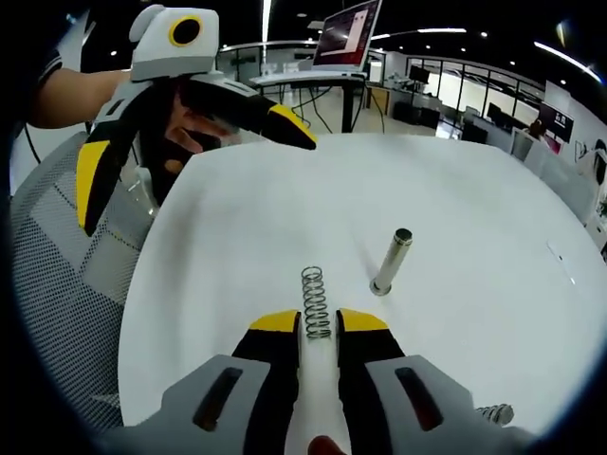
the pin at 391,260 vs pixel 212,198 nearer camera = The pin at 391,260.
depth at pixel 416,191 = 24.4 centimetres.
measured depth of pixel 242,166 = 30.7 centimetres.
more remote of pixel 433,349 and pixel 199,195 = Pixel 199,195.
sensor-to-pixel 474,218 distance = 20.2 centimetres.
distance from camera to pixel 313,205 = 22.0 centimetres.
